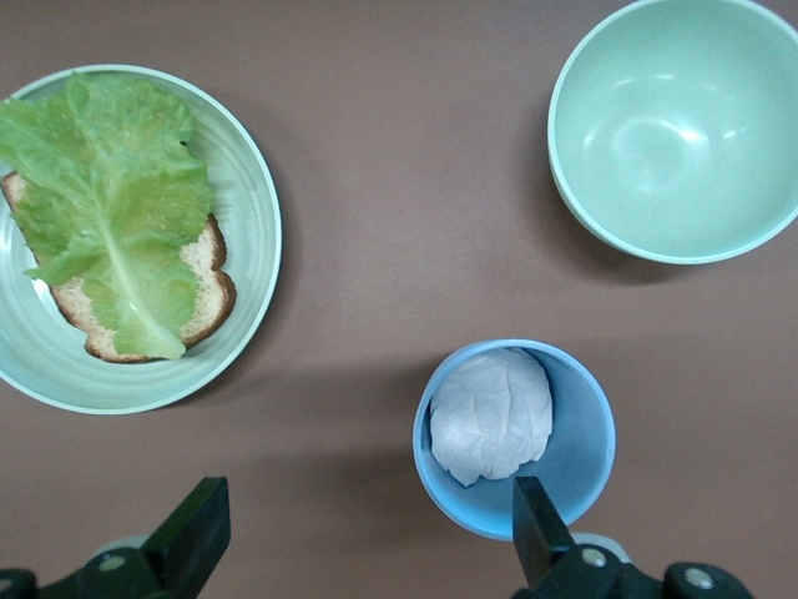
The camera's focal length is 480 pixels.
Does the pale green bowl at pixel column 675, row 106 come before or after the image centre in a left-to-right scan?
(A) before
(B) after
B

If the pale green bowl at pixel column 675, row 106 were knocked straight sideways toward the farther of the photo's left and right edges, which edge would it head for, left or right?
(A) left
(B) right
A

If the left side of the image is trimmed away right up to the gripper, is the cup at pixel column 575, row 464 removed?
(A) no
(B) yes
A

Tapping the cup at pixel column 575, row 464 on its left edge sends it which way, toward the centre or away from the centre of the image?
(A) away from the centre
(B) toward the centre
A

